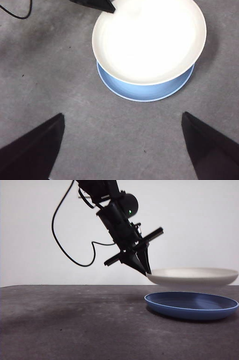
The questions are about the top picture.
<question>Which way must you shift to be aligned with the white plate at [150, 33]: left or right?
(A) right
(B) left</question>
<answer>A</answer>
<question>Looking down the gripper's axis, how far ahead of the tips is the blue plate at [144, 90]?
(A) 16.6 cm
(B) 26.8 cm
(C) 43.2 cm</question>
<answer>B</answer>
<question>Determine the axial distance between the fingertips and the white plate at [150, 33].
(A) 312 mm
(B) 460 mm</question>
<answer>A</answer>
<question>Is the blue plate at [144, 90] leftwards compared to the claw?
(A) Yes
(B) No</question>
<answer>B</answer>
